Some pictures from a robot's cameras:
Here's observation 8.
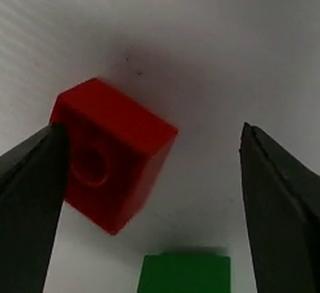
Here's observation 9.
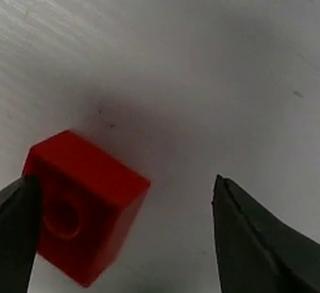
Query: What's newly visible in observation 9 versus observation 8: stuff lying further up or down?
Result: up
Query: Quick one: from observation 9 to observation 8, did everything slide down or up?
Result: up
